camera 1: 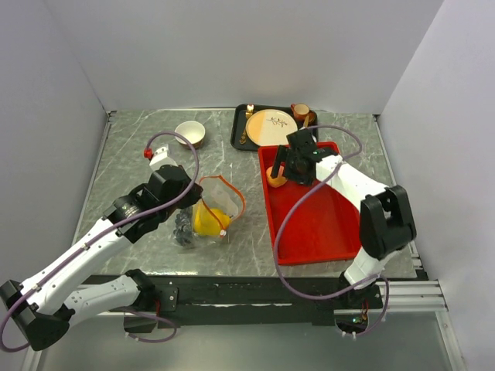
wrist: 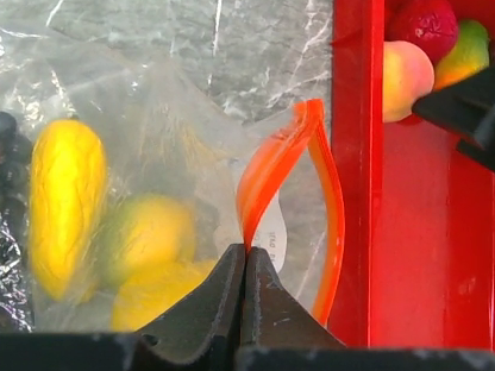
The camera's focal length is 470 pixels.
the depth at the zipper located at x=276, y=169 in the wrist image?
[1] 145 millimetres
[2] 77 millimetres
[1] 145 millimetres
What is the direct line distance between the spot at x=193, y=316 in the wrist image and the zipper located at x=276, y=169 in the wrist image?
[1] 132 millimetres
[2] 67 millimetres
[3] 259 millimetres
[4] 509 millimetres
[2] 67 millimetres
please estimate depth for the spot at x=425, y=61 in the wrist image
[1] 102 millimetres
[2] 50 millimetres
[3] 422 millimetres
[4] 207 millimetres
[3] 422 millimetres
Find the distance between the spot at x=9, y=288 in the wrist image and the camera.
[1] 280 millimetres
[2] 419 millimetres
[1] 280 millimetres
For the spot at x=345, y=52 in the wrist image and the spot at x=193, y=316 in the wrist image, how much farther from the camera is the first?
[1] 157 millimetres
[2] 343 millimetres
[2] 343 millimetres
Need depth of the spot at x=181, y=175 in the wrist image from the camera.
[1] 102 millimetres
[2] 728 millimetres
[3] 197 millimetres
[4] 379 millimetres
[4] 379 millimetres
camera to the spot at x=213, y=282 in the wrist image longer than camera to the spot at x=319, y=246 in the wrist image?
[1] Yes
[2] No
[2] No
